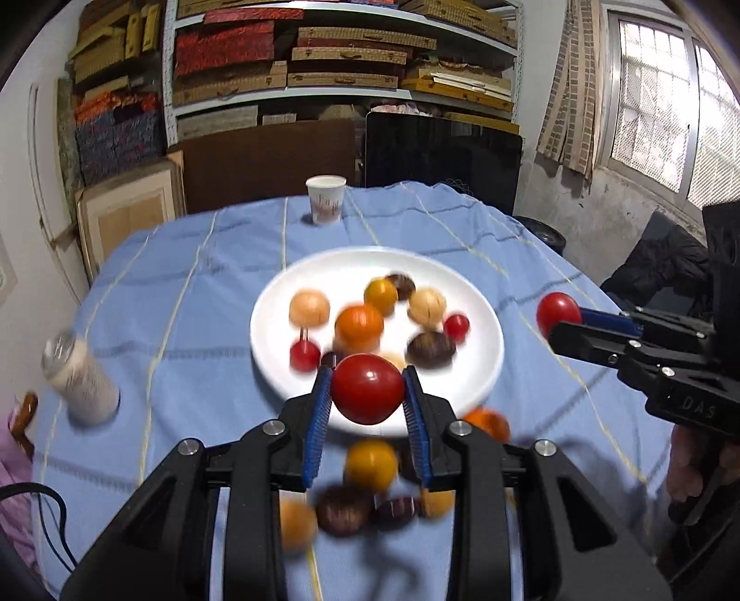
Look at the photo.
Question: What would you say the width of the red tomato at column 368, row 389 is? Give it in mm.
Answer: Around 29 millimetres.

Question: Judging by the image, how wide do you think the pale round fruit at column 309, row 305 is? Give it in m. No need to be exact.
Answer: Around 0.04 metres.

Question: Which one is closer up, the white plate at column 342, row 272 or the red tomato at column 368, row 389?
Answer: The red tomato.

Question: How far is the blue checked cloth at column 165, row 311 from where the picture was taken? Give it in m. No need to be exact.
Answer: Around 0.32 metres.

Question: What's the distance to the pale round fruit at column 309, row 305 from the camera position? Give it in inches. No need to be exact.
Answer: Around 11 inches.

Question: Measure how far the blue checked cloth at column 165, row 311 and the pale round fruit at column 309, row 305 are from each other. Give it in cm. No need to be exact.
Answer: Around 21 centimetres.

